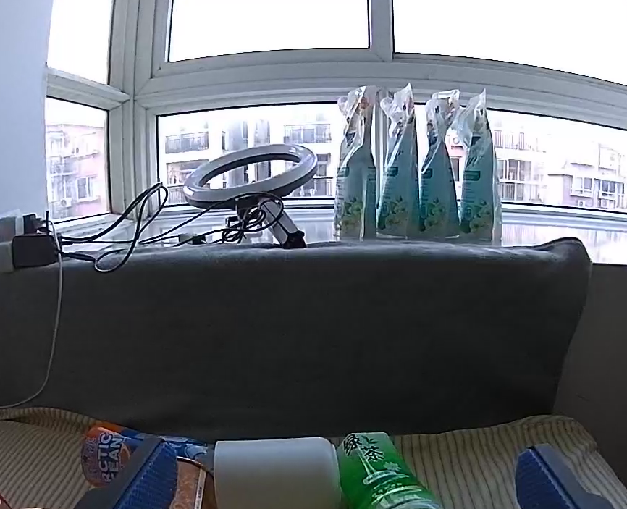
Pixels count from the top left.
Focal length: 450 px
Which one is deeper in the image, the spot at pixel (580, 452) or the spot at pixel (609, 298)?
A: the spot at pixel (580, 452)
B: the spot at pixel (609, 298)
B

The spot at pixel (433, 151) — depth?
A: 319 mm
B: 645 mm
B

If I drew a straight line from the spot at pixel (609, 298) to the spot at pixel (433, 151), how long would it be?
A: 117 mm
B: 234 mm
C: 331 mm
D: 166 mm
C

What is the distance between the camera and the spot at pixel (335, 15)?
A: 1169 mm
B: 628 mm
A

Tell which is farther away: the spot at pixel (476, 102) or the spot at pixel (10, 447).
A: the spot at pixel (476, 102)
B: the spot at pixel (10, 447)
A

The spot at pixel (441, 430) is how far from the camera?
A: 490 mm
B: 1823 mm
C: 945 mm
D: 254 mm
A

